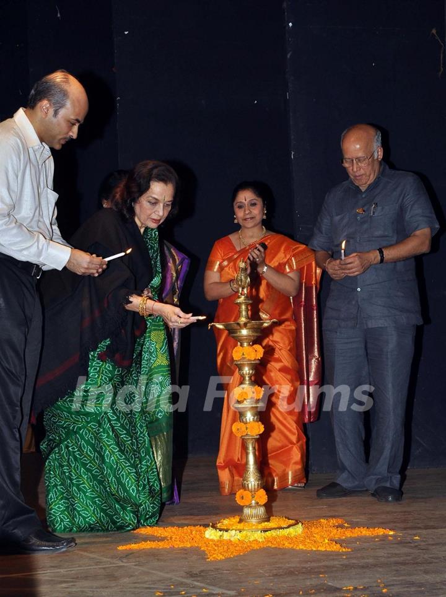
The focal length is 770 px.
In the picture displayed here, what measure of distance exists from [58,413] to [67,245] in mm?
706

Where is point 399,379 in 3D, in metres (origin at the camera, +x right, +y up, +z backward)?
(0.84, -0.39, -3.66)

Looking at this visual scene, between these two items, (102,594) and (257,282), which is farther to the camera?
(257,282)

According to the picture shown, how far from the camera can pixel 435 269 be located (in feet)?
15.0

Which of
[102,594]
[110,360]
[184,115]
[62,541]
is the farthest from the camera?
[184,115]

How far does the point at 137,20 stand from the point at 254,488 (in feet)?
11.4

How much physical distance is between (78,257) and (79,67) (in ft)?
11.3

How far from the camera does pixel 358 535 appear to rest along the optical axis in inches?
109

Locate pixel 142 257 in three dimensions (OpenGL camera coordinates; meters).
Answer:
(-0.34, 0.18, -3.32)

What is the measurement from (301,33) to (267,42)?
991mm

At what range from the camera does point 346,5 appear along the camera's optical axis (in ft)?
14.6

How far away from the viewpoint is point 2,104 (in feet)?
19.9

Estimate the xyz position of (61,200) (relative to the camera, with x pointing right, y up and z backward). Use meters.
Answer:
(-1.23, 0.74, -5.85)

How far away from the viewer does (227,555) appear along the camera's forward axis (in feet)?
8.21

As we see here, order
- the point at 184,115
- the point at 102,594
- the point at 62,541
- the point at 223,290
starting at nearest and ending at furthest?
the point at 102,594, the point at 62,541, the point at 223,290, the point at 184,115

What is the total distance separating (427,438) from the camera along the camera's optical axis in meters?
4.50

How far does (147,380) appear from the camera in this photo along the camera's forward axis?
3432mm

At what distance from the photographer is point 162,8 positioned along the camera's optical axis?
5.14 m

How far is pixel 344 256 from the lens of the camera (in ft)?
12.4

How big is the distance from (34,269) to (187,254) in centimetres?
247

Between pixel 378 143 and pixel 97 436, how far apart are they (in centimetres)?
196

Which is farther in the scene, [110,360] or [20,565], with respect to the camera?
[110,360]

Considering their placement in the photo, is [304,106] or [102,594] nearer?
[102,594]
